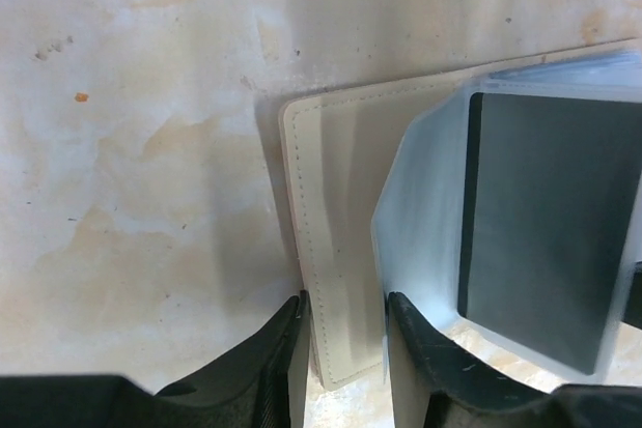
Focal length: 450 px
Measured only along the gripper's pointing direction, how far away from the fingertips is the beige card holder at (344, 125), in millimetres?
About 36 millimetres
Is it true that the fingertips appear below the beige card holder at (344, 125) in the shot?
Yes
